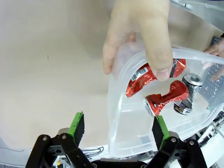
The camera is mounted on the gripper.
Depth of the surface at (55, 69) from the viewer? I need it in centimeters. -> 30.3 cm, roughly.
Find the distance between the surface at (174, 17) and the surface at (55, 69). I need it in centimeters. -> About 36.5 cm apart.
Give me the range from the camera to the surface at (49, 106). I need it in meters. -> About 0.359 m.
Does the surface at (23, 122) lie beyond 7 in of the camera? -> yes
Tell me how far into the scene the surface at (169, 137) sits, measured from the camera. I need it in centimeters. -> 9.8 cm.
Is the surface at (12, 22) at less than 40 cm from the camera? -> yes
